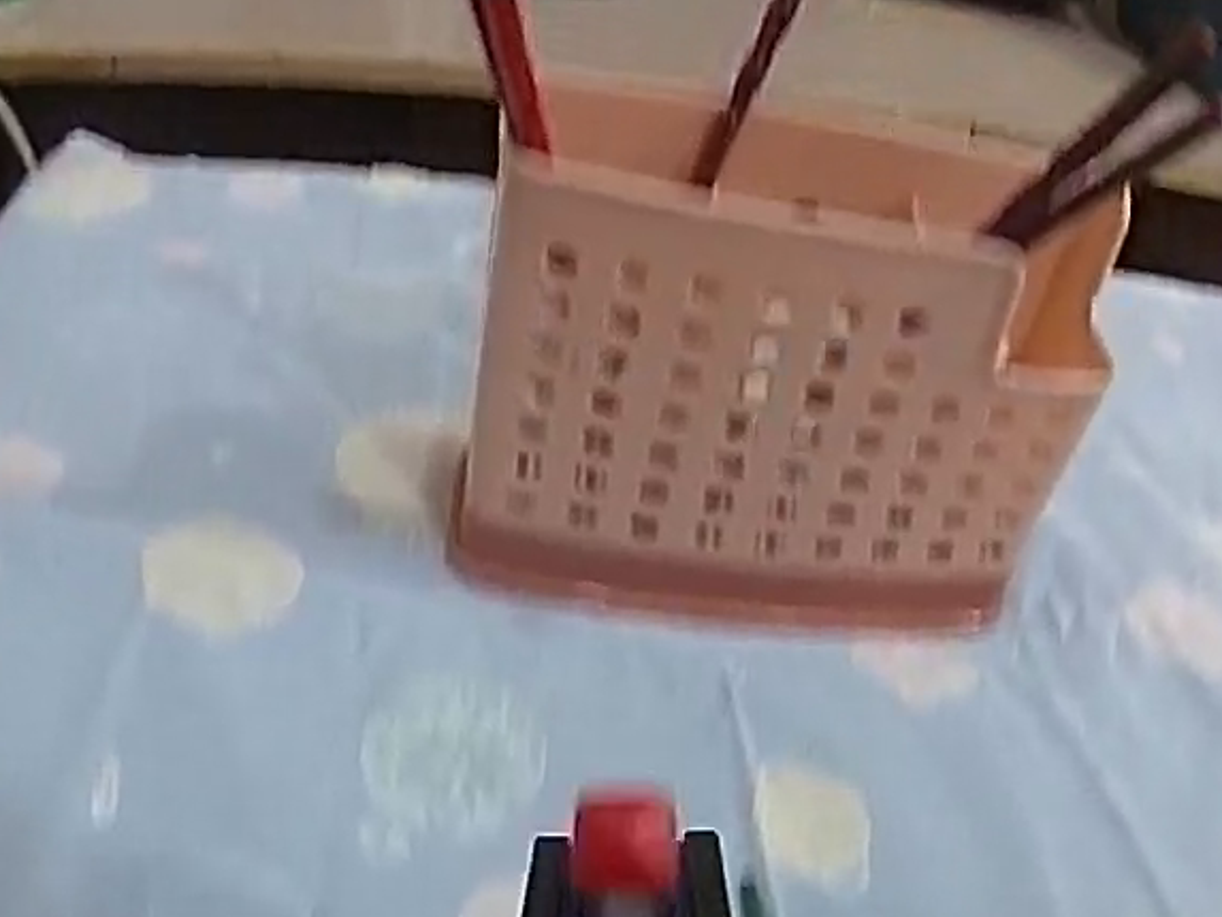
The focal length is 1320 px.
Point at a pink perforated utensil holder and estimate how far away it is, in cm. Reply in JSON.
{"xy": [792, 404], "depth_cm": 36.2}
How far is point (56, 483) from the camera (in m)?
0.41
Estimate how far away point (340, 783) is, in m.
0.34
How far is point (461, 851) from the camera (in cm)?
33.6
